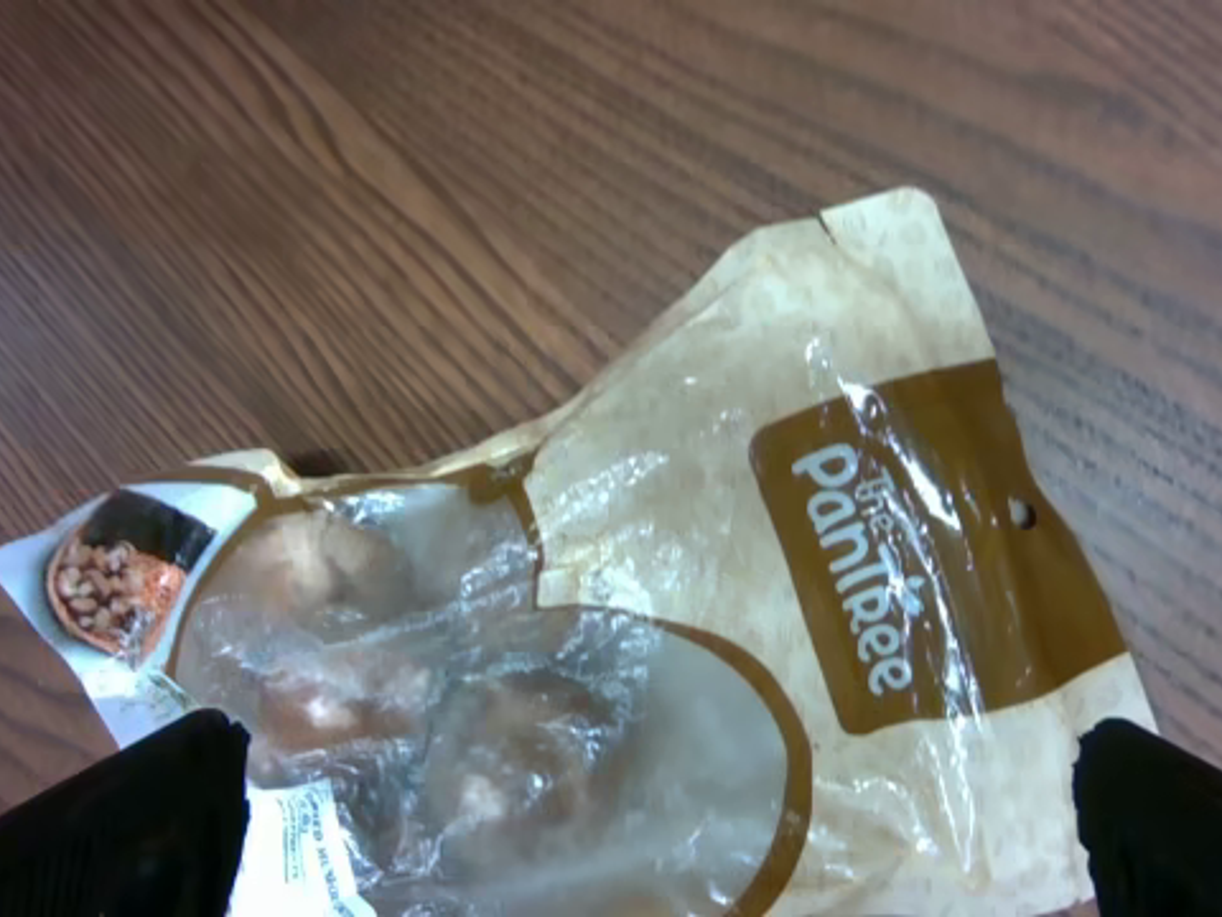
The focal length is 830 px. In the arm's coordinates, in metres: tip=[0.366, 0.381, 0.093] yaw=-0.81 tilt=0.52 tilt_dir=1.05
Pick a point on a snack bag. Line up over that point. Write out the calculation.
Snack bag: pixel (675, 661)
Spot straight below the gripper: (742, 653)
Offset right in the image ≈ -0.013 m
Offset up in the image ≈ -0.002 m
Image right, in the arm's axes = (cos(yaw), sin(yaw)) = (cos(-0.81), sin(-0.81)) = (0.689, -0.724)
Image up, in the arm's axes = (-sin(yaw), cos(yaw)) = (0.724, 0.689)
Move = offset right × image right + offset up × image up = -0.013 × (0.689, -0.724) + (-0.002) × (0.724, 0.689) = (-0.010, 0.008) m
Target = tip + move = (0.366, 0.381) + (-0.010, 0.008) = (0.356, 0.389) m
Distance to move = √((-0.010)² + 0.008²) = 0.013 m
Lined up to begin with (within 0.02 m)? 0.013 < 0.02, so yes
